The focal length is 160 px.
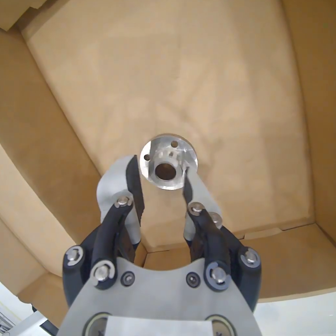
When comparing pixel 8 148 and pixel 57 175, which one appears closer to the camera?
pixel 8 148

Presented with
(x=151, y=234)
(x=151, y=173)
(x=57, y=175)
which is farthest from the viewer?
(x=151, y=234)

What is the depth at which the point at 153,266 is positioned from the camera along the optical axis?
191mm

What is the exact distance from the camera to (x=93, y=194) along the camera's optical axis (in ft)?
0.480

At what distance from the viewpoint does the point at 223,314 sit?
0.050m

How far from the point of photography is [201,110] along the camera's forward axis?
12.8 cm

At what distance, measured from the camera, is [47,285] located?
22.3 centimetres

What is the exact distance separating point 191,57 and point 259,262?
13.1 centimetres

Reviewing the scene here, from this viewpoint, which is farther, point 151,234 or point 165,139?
point 151,234

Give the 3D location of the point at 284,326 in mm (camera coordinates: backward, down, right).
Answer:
(-274, 300, 225)

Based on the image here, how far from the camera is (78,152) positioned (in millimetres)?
140

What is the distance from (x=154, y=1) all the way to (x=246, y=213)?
19.2 centimetres

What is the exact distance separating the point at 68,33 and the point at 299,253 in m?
0.278

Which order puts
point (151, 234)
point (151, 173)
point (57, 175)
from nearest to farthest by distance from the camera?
point (57, 175) → point (151, 173) → point (151, 234)

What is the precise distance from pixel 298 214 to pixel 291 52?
13.9 cm

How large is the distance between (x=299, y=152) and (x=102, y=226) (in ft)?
0.514

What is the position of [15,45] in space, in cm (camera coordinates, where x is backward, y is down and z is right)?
(-10.6, -10.0, -12.3)

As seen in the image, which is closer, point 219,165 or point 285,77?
point 285,77

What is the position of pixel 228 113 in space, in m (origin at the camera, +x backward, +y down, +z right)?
(-0.126, -0.043, 0.047)

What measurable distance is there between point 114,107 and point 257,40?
0.381 ft

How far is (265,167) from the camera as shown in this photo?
0.462 ft

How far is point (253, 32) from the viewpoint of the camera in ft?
0.337

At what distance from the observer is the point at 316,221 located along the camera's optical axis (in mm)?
156
